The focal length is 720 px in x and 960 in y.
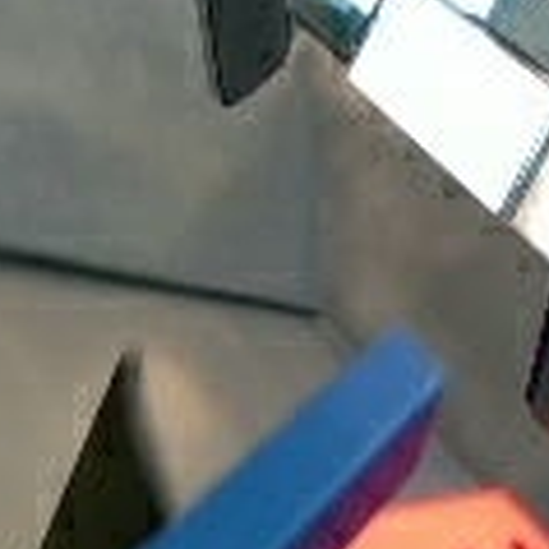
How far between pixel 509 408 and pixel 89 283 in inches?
13.19

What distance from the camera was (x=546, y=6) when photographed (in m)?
3.337

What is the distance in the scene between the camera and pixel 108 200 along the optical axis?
1.469ft

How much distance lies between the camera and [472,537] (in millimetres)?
330

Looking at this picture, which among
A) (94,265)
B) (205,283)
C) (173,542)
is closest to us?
(173,542)

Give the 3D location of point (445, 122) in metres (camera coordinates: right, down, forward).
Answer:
(0.565, -0.375, 2.358)

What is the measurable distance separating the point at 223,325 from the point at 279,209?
0.450 feet

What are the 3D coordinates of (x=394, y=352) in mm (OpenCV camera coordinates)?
(33, 16, 192)

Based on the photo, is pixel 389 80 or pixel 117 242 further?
pixel 389 80

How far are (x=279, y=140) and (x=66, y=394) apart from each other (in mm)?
342

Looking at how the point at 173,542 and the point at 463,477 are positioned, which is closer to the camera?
the point at 173,542

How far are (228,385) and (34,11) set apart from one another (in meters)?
0.191

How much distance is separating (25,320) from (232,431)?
4.45 inches

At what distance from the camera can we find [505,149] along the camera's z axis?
7.332 feet

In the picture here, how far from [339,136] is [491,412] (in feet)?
0.797

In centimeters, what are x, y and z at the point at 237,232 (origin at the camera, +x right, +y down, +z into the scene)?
(-2.7, -2.3, 55.7)

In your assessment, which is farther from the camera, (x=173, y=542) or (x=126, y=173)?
(x=126, y=173)

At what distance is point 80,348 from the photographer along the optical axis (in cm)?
36.5

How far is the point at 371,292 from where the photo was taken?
2.090 ft

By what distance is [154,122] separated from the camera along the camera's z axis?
49.7 centimetres

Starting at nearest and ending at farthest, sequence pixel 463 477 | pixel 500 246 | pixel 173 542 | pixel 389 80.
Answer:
pixel 173 542 → pixel 463 477 → pixel 500 246 → pixel 389 80

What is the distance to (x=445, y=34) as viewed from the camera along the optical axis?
7.889ft

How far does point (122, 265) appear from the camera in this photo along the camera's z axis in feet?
1.475
